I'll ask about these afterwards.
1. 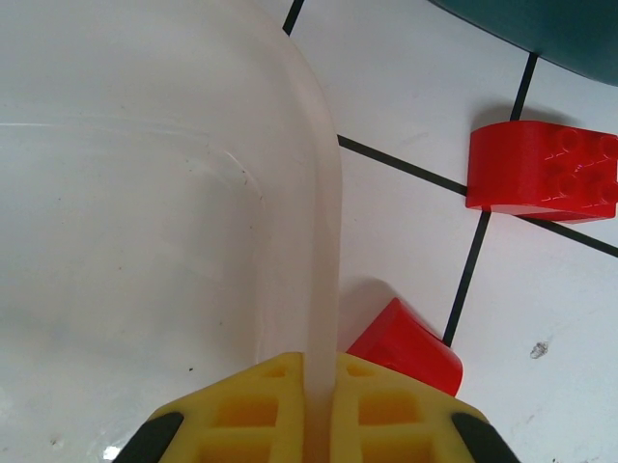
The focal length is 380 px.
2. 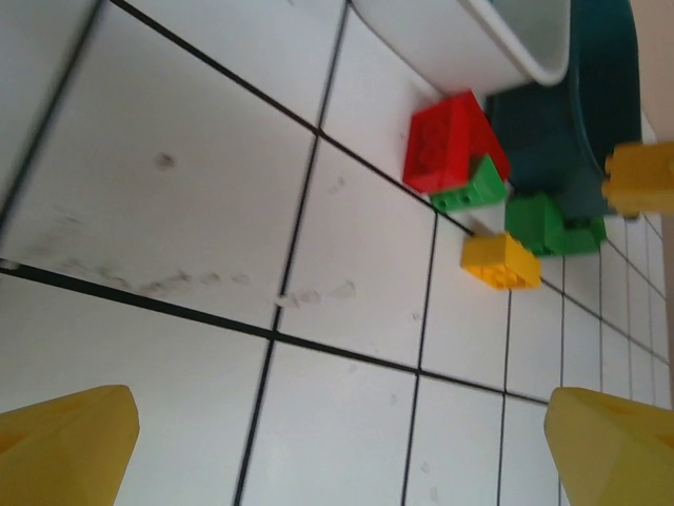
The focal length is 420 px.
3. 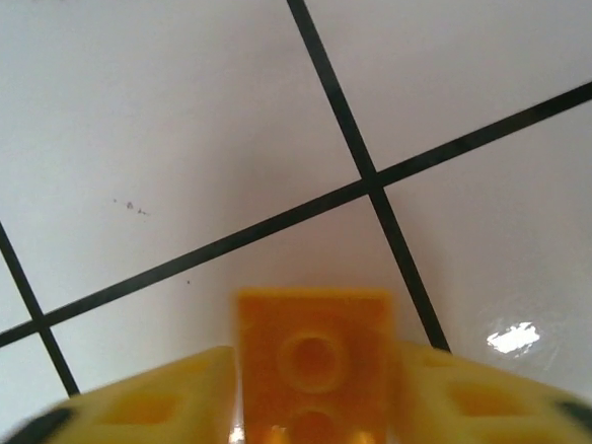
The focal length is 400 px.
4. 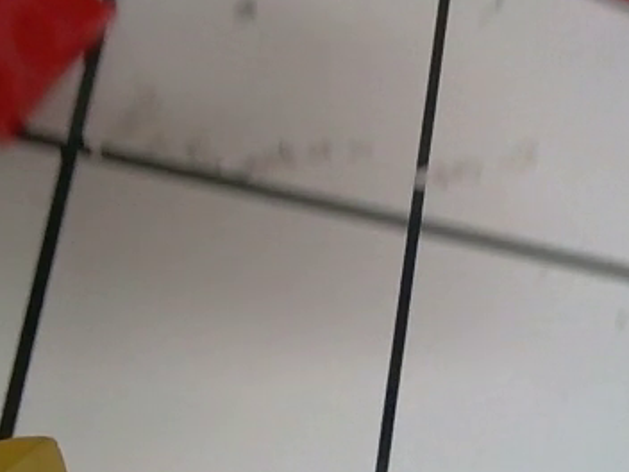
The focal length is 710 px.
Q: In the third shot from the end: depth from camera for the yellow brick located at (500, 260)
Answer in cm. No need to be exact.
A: ~26 centimetres
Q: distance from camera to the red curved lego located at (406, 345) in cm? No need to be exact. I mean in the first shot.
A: ~13 centimetres
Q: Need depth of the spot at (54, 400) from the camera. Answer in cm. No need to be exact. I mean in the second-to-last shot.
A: ~12 centimetres
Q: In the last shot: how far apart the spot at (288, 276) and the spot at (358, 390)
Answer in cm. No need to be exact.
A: ~4 centimetres
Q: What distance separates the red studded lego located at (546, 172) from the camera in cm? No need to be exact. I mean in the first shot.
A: ~14 centimetres
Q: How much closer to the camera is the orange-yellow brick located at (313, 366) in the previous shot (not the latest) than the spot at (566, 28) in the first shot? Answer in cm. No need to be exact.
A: 8 centimetres
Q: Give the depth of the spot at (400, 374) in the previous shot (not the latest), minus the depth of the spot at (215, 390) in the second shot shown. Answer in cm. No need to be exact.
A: -8 centimetres
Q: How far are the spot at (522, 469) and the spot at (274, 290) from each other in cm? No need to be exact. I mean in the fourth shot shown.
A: ~10 centimetres
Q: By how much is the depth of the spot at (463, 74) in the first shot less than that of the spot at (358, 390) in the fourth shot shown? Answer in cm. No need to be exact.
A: 5 centimetres
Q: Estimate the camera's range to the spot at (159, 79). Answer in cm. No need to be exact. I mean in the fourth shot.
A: ~19 centimetres
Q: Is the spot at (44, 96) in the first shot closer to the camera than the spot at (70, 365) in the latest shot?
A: Yes
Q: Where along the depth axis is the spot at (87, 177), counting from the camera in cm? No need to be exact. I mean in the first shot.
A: ~13 centimetres
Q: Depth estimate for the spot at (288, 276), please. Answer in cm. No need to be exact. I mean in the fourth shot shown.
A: ~20 centimetres
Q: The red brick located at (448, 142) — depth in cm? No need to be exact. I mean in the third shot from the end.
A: ~23 centimetres
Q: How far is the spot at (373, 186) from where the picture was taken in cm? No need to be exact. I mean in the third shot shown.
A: ~10 centimetres
